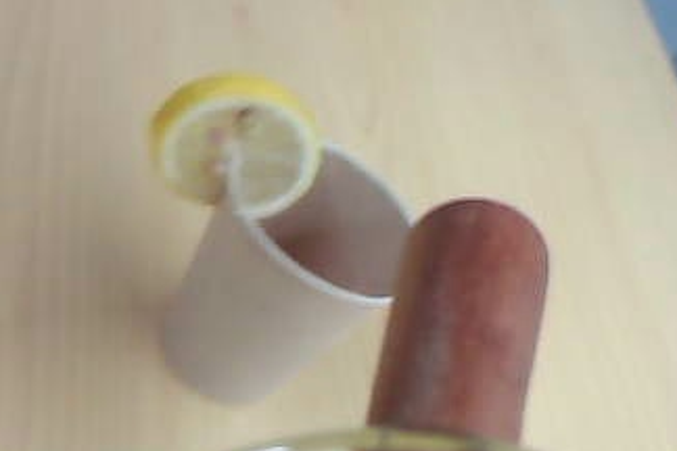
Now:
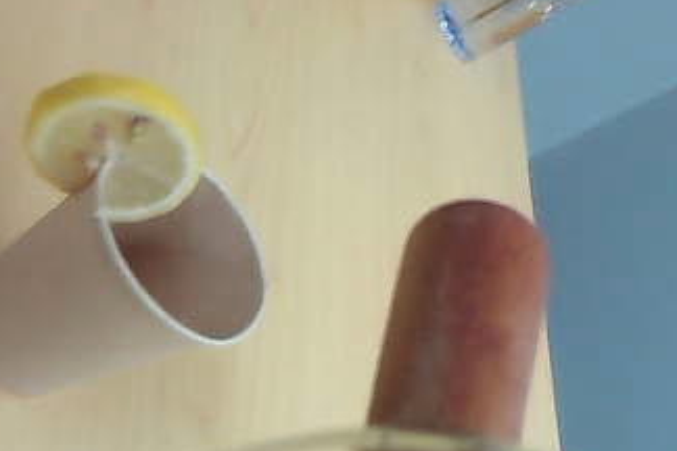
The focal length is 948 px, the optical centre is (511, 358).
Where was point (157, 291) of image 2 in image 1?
[326, 270]
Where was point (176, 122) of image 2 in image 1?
[281, 105]
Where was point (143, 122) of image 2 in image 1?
[249, 113]
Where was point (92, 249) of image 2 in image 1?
[249, 249]
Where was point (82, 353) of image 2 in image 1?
[275, 349]
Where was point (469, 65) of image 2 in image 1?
out of view
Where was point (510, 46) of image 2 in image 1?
out of view
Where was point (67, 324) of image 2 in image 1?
[252, 325]
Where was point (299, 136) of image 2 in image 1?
[423, 96]
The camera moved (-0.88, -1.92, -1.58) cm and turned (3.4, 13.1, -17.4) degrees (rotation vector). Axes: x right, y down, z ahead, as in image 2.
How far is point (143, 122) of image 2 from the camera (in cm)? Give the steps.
In image 1: (249, 113)
Lens distortion: small
With the camera's turn undone = (249, 113) rotated by (-3.4, -13.1, 17.4) degrees = (92, 48)
Parallax in y = 48 − 122 = -74 px
Pixels from centre = 48 − 358 = -310 px
Depth = (focal length × move down − pixels from centre × move ahead) ÷ parallax = (948 × (-1.92) − (-310) × (-1.58)) ÷ (-74) = (-1820.16 − 489.8) ÷ (-74) = -2309.96 ÷ (-74) = 31.2 cm
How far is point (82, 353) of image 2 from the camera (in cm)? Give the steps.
In image 1: (275, 349)
Lens distortion: small
With the camera's turn undone = (275, 349) rotated by (-3.4, -13.1, 17.4) degrees = (37, 295)
Parallax in y = 295 − 353 = -58 px
Pixels from centre = 295 − 358 = -63 px
Depth = (focal length × move down − pixels from centre × move ahead) ÷ parallax = (948 × (-1.92) − (-63) × (-1.58)) ÷ (-58) = (-1820.16 − 99.54) ÷ (-58) = -1919.7 ÷ (-58) = 33.1 cm
